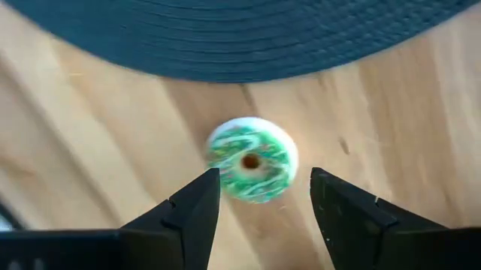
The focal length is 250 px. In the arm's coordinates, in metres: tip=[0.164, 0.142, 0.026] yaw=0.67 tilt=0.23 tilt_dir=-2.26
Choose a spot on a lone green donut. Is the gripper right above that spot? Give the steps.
Lone green donut: at (252, 159)
Spot straight below the gripper: (274, 157)
Offset right in the picture ≈ -0.012 m
Offset up in the picture ≈ -0.006 m
Picture right, in the arm's axes = (cos(yaw), sin(yaw)) = (cos(0.67), sin(0.67)) = (0.784, 0.621)
Picture up, in the arm's axes = (-sin(yaw), cos(yaw)) = (-0.621, 0.784)
Move = offset right * picture right + offset up * picture up = -0.012 * (0.784, 0.621) + (-0.006) * (-0.621, 0.784) = (-0.006, -0.012) m
Target = tip + move = (0.164, 0.142) + (-0.006, -0.012) = (0.158, 0.130) m
Distance to move = sqrt((-0.006)^2 + (-0.012)^2) = 0.013 m
Lined up (within 0.02 m)? 0.013 < 0.02, so yes
